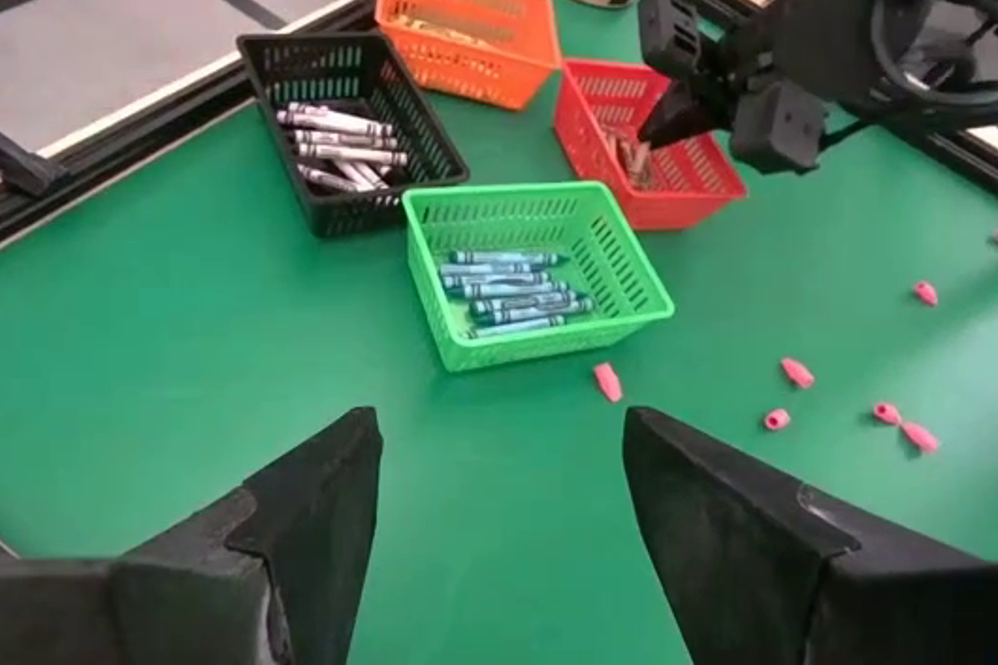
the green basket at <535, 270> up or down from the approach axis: down
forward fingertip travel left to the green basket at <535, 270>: 33.5 centimeters
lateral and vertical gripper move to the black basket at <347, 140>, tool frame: left by 8.4 centimeters and up by 3.4 centimeters
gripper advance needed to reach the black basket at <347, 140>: 37.2 centimeters
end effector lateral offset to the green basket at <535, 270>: right by 5.3 centimeters
